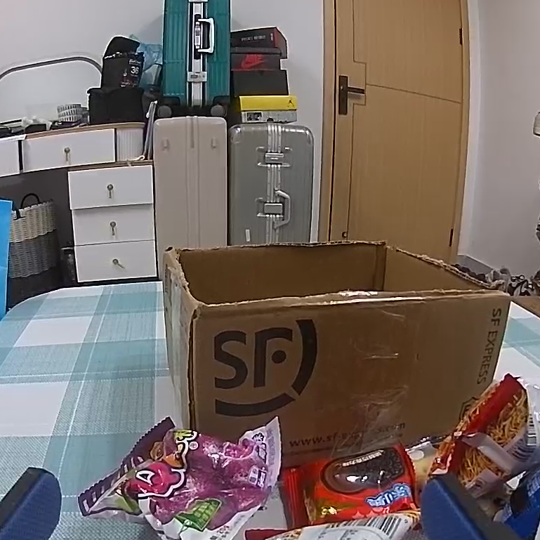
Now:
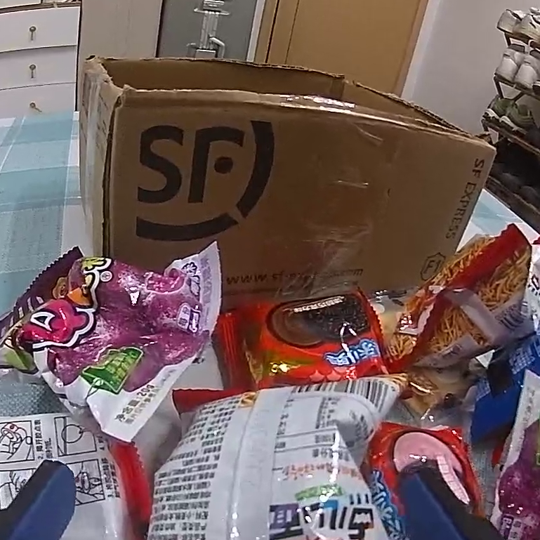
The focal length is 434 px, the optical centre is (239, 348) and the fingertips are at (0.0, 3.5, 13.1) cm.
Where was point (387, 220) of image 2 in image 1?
[419, 380]
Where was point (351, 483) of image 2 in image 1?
out of view
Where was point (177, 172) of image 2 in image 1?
[243, 364]
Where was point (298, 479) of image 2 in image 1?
out of view
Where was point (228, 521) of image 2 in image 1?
out of view
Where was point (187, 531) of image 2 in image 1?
out of view
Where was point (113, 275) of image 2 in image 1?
[199, 445]
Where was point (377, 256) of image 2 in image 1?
[415, 411]
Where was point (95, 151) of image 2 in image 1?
[179, 340]
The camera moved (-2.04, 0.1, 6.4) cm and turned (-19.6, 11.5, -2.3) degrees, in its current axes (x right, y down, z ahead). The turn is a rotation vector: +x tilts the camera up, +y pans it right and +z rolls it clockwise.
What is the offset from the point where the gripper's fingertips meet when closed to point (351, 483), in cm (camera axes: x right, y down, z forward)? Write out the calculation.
Match in image 1: out of view, so can't triangulate
Depth ≈ 11.7 cm
Right of the camera ≈ 3.2 cm
Down from the camera ≈ 3.9 cm
Offset = (right, down, depth) - fingertips = (3.2, 3.9, 11.7) - (0.0, 3.5, 13.1) = (3.2, 0.4, -1.4) cm
If I closed now, would that point be between the fingertips? maybe
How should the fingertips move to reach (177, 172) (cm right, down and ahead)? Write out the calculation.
Match in image 1: (243, 364)
Lens distortion: too large to triangulate
Depth ≈ 18.9 cm
Right of the camera ≈ -2.9 cm
Down from the camera ≈ -8.2 cm
Offset = (right, down, depth) - fingertips = (-2.9, -8.2, 18.9) - (0.0, 3.5, 13.1) = (-2.9, -11.7, 5.8) cm
If I closed now, would that point be between the fingertips? no
